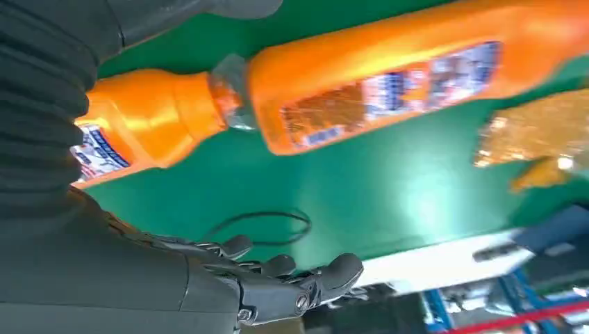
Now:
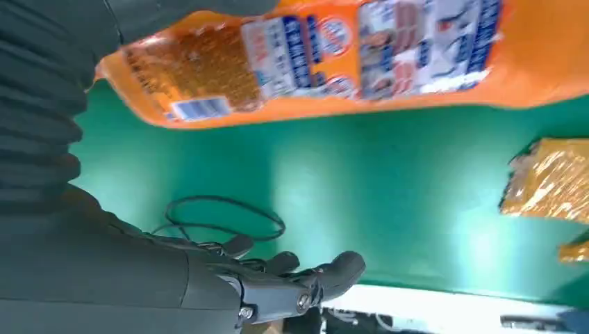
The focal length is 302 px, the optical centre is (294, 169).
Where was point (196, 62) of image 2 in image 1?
[331, 107]
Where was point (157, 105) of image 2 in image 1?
[292, 139]
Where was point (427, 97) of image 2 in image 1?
[457, 102]
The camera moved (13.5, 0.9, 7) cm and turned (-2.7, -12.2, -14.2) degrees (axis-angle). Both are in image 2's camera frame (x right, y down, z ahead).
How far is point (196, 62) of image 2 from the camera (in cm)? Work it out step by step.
Match in image 1: (331, 107)
Lens distortion: small
With the camera's turn undone = (331, 107) rotated by (2.7, 12.2, 14.2) degrees = (416, 108)
Parallax in x = 416 - 196 = 220 px
Pixels from centre = 416 - 294 = 122 px
Depth = (focal length * move right - pixels from centre * move ahead) / parallax = (302 * 13.5 - 122 * 7) / 220 = (4077 - 854) / 220 = 3223 / 220 = 14.7 cm
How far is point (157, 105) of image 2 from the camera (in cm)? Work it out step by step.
Match in image 1: (292, 139)
Lens distortion: small
With the camera's turn undone = (292, 139) rotated by (2.7, 12.2, 14.2) degrees = (366, 132)
Parallax in x = 366 - 157 = 209 px
Pixels from centre = 366 - 294 = 72 px
Depth = (focal length * move right - pixels from centre * move ahead) / parallax = (302 * 13.5 - 72 * 7) / 209 = (4077 - 504) / 209 = 3573 / 209 = 17.1 cm
